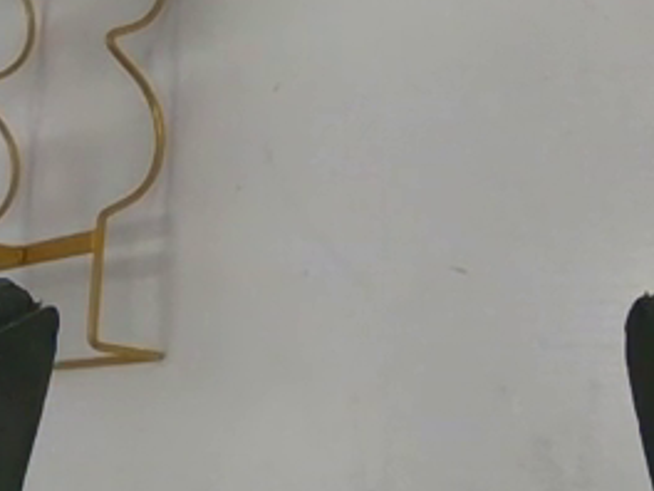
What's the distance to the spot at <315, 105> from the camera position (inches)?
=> 20.9 inches
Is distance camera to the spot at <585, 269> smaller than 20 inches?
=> yes
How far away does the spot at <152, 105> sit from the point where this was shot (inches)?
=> 24.4 inches
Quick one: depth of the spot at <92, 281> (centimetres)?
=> 58.6 centimetres
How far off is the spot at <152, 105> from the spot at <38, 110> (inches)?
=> 4.8 inches
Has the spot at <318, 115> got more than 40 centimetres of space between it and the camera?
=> yes
